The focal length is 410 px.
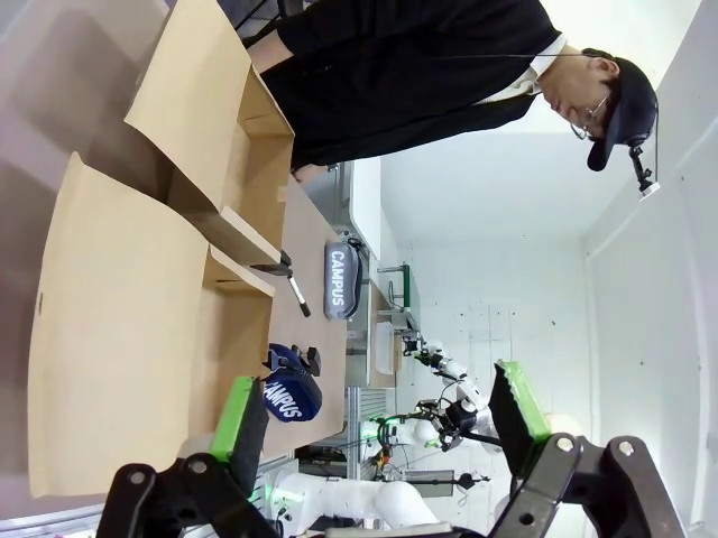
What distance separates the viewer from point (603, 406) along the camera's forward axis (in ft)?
9.994

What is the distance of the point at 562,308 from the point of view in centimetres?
339.5

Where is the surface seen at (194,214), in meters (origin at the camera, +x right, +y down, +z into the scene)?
(-0.189, -0.069, 0.440)

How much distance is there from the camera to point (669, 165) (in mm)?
2104

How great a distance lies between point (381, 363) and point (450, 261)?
166.9cm

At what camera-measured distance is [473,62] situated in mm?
630

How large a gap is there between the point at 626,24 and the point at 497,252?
2385 millimetres

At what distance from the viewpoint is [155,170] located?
0.439 meters

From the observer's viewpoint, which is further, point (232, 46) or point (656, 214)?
point (656, 214)

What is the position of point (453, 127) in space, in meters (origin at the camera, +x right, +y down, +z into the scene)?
(0.195, -0.304, 0.786)

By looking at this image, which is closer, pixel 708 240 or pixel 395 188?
pixel 708 240

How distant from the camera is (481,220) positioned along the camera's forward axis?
11.341ft

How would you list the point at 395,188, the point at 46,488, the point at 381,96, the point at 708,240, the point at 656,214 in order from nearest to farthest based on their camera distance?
the point at 46,488
the point at 381,96
the point at 708,240
the point at 656,214
the point at 395,188

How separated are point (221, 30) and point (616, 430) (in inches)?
145.03

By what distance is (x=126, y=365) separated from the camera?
0.923ft

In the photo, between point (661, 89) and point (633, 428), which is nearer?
point (661, 89)

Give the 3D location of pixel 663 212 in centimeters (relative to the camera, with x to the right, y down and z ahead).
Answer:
(211.2, -43.3, 224.2)

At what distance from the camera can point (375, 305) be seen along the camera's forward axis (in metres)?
2.335

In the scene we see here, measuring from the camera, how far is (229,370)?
0.572 m

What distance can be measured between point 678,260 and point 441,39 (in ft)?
8.188

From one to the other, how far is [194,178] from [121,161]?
0.106 meters

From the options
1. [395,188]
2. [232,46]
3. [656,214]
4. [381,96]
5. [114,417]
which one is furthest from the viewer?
[395,188]

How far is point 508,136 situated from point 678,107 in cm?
122.5
